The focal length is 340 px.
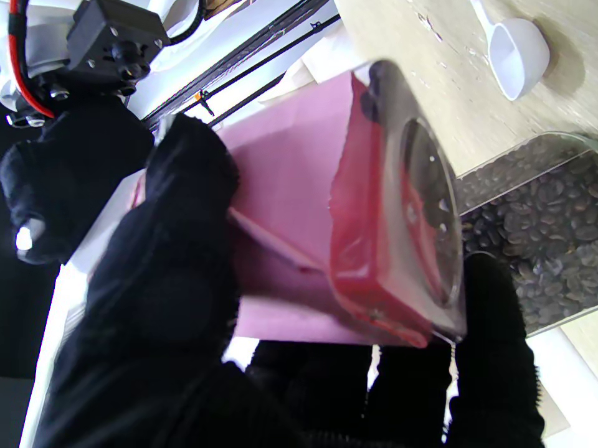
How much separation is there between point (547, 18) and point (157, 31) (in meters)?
0.222

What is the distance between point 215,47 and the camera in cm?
280.4

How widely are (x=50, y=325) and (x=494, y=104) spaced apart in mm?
1318

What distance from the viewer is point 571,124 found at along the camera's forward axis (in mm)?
216

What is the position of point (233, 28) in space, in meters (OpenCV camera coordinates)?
(-0.522, -1.564, 2.783)

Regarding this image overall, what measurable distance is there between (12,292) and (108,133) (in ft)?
8.929

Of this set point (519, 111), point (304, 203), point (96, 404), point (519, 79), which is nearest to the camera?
point (96, 404)

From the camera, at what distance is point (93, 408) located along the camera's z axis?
51mm

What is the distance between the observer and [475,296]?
103 mm

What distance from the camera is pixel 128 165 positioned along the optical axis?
0.203 metres

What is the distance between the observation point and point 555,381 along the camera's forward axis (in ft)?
1.385

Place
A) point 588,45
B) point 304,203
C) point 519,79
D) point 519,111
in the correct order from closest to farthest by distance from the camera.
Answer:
point 304,203 < point 588,45 < point 519,79 < point 519,111

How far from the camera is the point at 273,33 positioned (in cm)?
280.7

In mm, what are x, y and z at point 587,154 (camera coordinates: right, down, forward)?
(167, -40, 187)

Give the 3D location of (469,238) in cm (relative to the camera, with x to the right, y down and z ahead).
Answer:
(10.4, 0.9, 20.0)

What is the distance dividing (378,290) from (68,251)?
7.62 inches

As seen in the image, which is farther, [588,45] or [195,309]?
[588,45]

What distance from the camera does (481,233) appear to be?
19.8 centimetres

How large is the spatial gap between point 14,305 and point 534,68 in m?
2.878

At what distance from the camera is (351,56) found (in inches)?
39.74

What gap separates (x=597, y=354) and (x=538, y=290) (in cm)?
29.3

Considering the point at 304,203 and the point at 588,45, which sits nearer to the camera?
the point at 304,203

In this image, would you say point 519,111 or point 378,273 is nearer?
point 378,273
